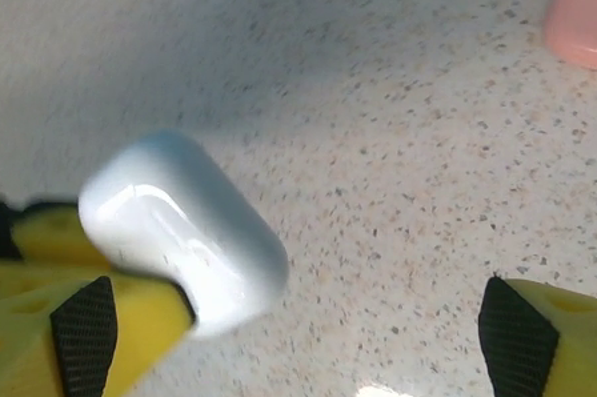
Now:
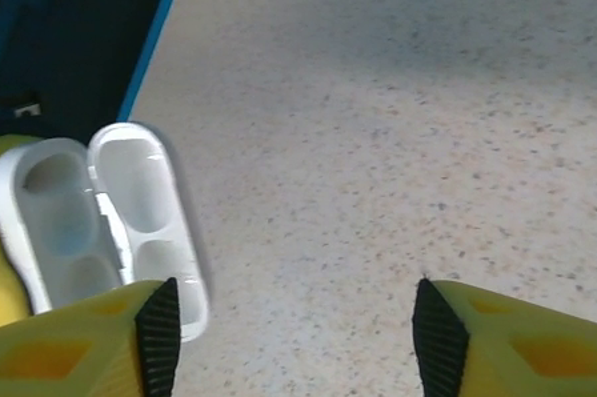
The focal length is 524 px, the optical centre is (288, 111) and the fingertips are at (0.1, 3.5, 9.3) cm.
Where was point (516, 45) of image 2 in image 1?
[358, 12]
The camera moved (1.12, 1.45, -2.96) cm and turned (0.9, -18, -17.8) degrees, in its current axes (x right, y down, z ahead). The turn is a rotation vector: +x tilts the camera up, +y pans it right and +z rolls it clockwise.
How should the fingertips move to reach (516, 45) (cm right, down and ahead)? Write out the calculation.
Match in image 1: (358, 12)
Lens distortion: small
Without the rotation = (358, 12) rotated by (-0.9, 18, 17.8) degrees = (566, 66)
Disparity in x = 566 − 516 = 50 px
Pixels from centre = 566 − 288 = 278 px
Depth = (focal length × move right − pixels from centre × move ahead) ÷ disparity = (524 × 1.12 − 278 × (-2.96)) ÷ 50 = (586.88 − (-822.88)) ÷ 50 = 1409.76 ÷ 50 = 28.2 cm
Right of the camera = (x − centre x) × depth ÷ focal length = (516 − 288) × 28.2 ÷ 524 = 12.3 cm
Down from the camera = (y − centre y) × depth ÷ focal length = (45 − 111) × 28.2 ÷ 524 = -3.6 cm
From the fingertips = (right, down, depth) − fingertips = (12.3, -3.6, 28.2) − (0.1, 3.5, 9.3) = (12.2, -7.1, 18.9) cm
If I closed now, would that point be between the fingertips? no
